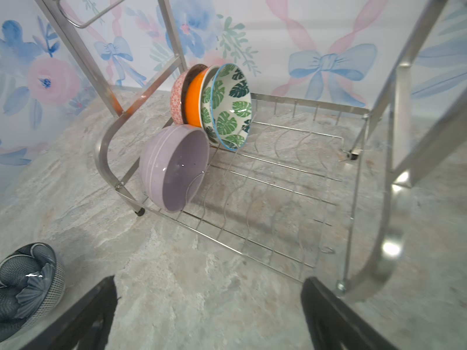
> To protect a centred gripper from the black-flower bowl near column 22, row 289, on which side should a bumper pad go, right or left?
left
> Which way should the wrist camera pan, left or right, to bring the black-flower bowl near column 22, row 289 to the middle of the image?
left
